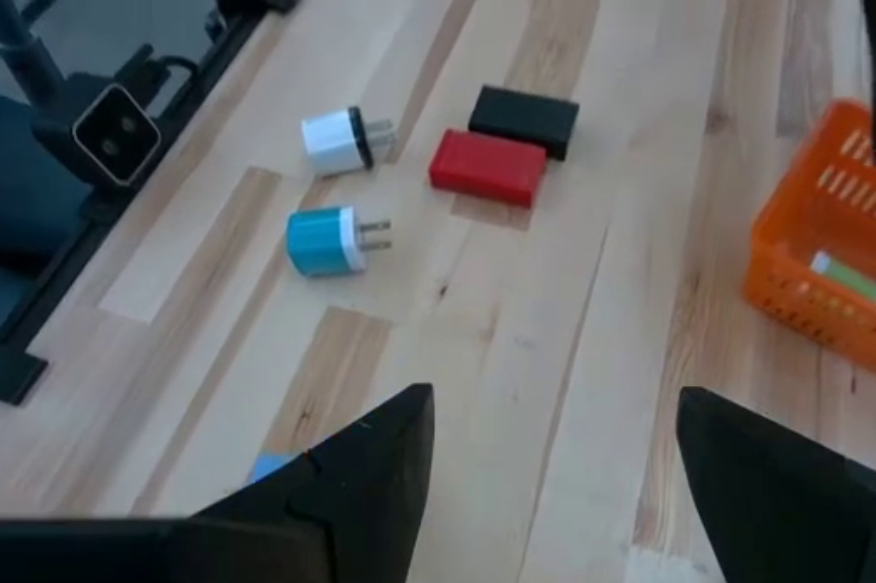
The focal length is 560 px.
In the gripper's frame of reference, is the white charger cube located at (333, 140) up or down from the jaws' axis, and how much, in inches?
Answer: 1.4 inches up
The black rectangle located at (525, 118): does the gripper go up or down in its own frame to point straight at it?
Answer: up
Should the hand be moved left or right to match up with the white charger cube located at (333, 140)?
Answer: left
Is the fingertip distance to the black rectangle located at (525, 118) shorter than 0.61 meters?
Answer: yes
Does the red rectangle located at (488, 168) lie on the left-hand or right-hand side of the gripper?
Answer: left
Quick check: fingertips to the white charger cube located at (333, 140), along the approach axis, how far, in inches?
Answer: ~9.3 inches
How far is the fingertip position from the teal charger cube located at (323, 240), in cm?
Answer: ~21.2 centimeters
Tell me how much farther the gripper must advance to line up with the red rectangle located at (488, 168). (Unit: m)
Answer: ~0.234 meters
